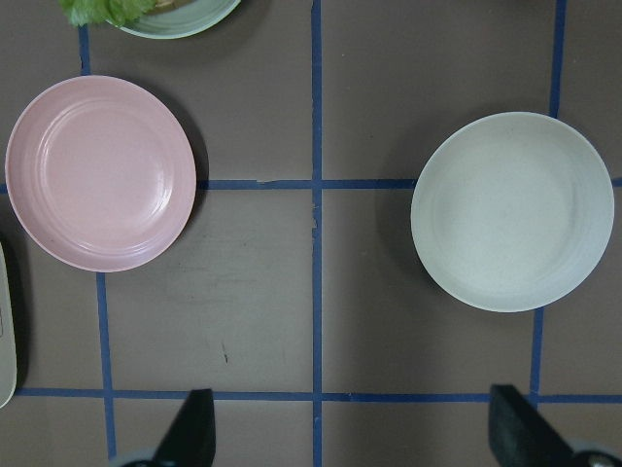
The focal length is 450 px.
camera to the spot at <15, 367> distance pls 19.9 inches
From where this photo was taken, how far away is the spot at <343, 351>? 19.8 inches
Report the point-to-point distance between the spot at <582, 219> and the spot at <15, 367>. 25.2 inches
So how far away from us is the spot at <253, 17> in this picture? 18.1 inches
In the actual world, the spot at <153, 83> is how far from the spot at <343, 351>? 14.0 inches
